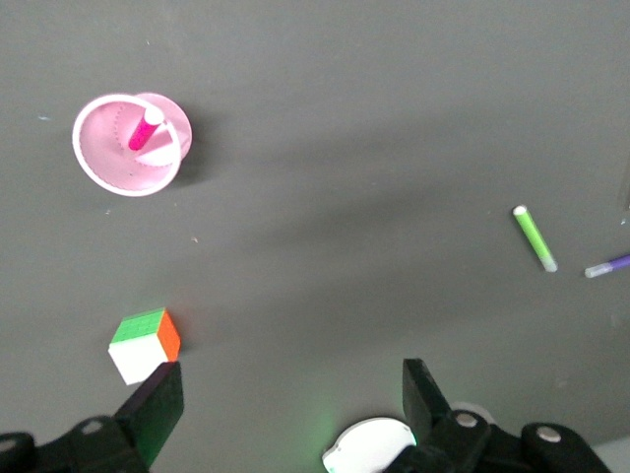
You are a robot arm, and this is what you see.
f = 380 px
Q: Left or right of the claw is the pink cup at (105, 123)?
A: Left.
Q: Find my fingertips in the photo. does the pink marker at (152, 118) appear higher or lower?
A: Higher.
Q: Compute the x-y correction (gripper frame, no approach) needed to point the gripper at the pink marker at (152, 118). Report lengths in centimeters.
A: Left by 13.3 centimeters; up by 15.2 centimeters.
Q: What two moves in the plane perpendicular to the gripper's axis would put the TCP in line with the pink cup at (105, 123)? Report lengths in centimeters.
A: Left by 19.7 centimeters; up by 15.8 centimeters.
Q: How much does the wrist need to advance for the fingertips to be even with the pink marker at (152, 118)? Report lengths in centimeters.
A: 17.7 centimeters.
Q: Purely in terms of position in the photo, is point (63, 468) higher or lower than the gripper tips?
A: Lower.
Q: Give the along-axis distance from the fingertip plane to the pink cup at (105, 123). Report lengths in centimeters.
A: 21.9 centimeters.
